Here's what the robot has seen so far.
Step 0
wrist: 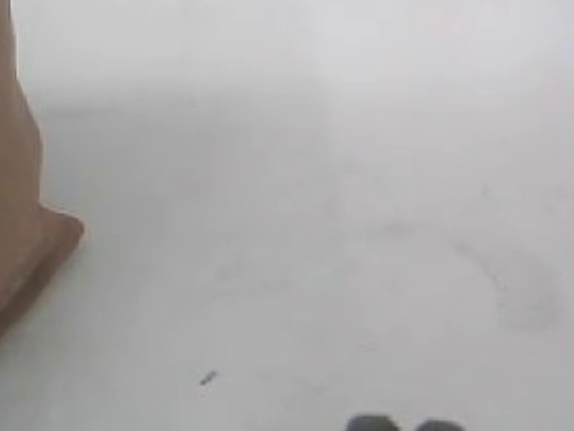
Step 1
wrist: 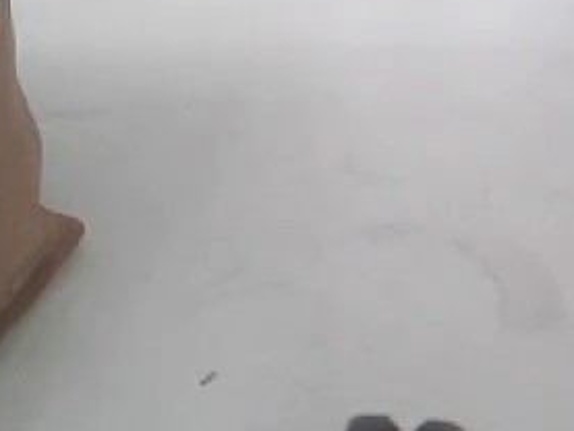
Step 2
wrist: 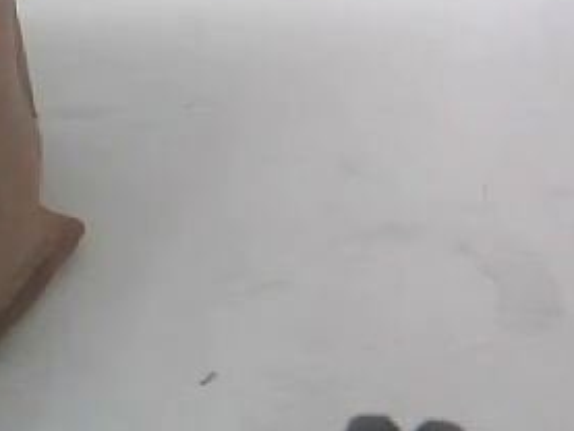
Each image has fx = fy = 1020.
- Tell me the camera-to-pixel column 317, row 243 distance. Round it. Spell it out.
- Forty centimetres.
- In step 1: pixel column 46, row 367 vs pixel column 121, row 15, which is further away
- Pixel column 121, row 15.
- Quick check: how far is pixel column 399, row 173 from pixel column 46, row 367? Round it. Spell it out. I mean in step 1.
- Seventeen centimetres.
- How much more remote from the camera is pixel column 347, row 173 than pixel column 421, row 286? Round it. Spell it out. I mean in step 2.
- Seven centimetres.
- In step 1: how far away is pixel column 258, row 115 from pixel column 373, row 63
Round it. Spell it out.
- Eight centimetres.
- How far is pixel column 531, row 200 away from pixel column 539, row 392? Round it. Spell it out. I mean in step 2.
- Twelve centimetres.
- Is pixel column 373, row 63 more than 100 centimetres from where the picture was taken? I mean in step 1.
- No.
